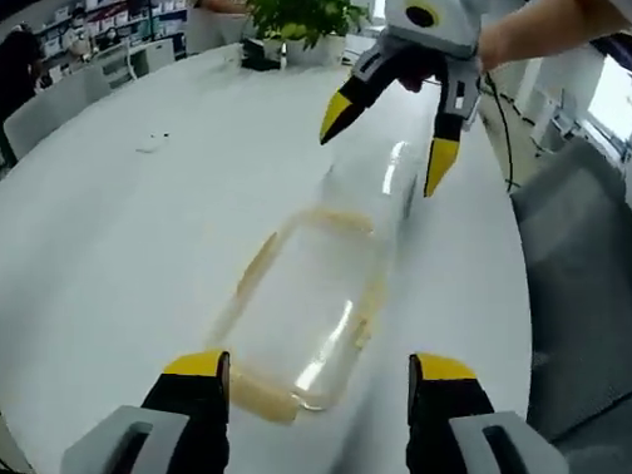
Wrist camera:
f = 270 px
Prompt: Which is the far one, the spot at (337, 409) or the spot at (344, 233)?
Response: spot at (344, 233)

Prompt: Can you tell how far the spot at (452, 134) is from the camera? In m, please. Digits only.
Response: 0.175

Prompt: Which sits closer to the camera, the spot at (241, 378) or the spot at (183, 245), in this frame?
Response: spot at (241, 378)

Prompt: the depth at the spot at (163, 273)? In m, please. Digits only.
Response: 0.225

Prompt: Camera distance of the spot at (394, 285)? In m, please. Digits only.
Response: 0.235

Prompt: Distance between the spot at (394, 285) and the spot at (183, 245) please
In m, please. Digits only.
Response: 0.211

